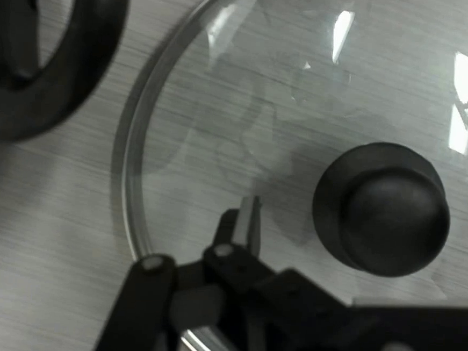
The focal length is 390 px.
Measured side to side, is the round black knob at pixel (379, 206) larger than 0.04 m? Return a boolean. true
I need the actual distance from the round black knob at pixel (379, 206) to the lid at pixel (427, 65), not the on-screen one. 0.092 m
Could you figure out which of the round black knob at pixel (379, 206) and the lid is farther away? the lid
